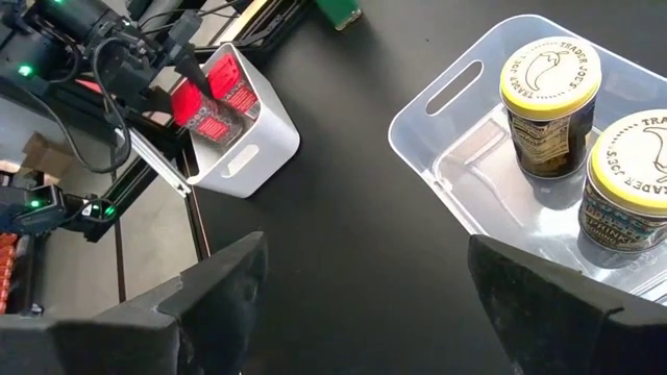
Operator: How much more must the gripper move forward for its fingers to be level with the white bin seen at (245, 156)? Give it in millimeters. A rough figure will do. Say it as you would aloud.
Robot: Two hundred ninety-three millimetres
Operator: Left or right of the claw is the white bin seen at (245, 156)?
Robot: Left
